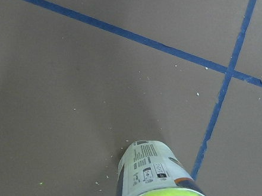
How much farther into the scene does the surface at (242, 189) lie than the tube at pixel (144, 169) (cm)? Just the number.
15.2
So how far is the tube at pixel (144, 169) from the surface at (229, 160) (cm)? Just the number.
20.0
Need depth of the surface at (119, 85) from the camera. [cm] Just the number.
38.0
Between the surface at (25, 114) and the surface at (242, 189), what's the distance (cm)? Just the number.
31.9
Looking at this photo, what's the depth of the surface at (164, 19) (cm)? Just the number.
37.8
